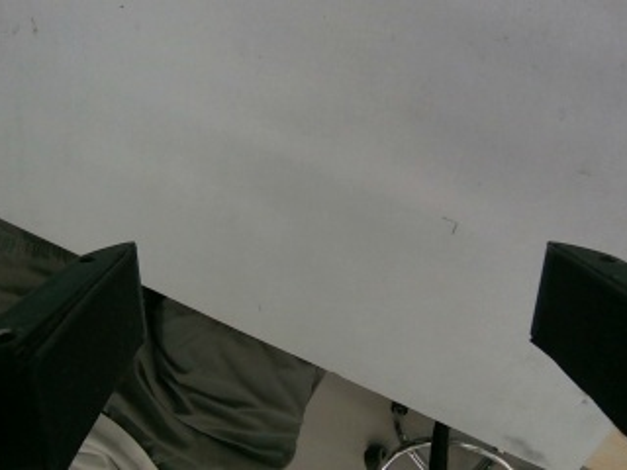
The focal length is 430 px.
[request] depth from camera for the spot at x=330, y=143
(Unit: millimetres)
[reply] 195 millimetres.
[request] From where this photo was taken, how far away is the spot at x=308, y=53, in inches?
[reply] About 7.3 inches.
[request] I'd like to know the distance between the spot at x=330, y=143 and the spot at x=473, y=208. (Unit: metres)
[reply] It's about 0.069 metres.
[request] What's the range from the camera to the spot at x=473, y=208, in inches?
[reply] Its depth is about 7.4 inches.
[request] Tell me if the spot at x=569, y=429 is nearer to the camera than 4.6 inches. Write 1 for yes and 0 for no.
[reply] 0
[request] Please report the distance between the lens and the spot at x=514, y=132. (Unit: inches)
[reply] The camera is 6.9 inches from the spot at x=514, y=132.
